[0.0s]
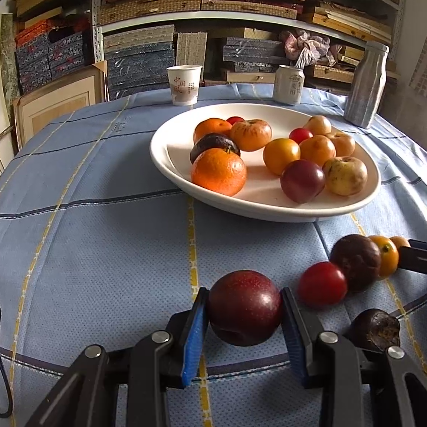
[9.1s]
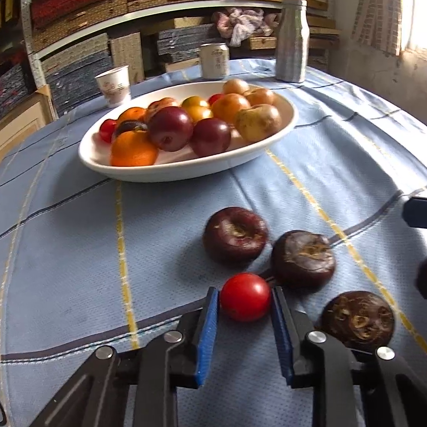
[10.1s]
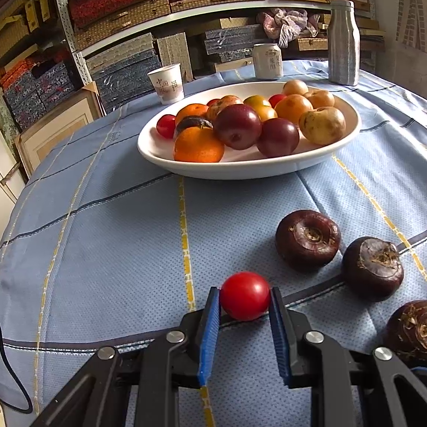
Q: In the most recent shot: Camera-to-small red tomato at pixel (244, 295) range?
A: 11.0 cm
